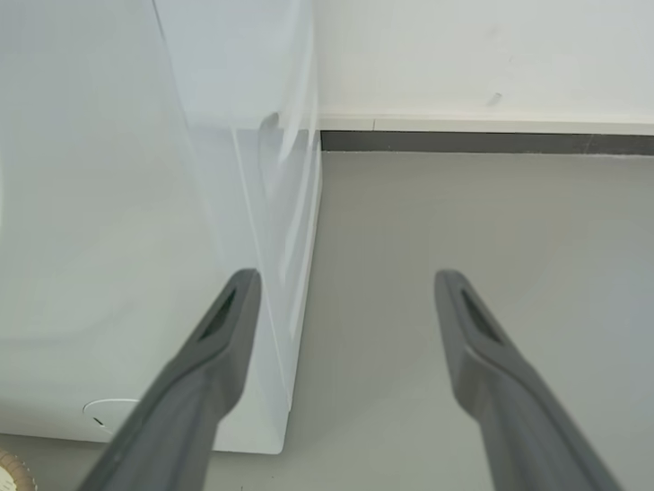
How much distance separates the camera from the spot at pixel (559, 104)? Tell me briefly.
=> Somewhere near 0.775 metres.
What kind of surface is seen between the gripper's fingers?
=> A plain, smooth grey floor
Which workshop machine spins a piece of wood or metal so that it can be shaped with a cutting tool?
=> A lathe
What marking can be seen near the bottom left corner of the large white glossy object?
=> It has a thin curved outline with a small dark mark by it.
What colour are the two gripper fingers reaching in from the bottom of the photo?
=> The gripper fingers are grey.
